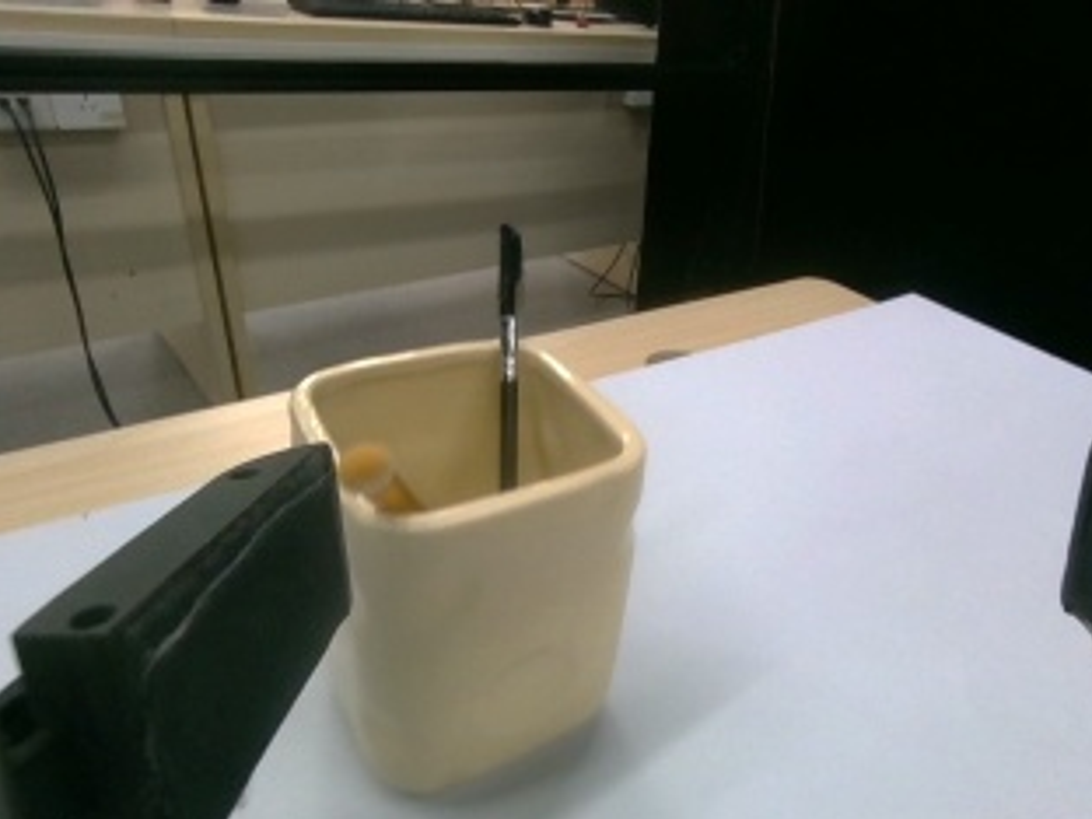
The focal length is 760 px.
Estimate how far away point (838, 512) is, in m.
0.38
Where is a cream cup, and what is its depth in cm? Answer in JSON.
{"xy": [481, 561], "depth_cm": 18.2}
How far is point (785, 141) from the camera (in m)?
1.41
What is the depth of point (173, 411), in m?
1.44
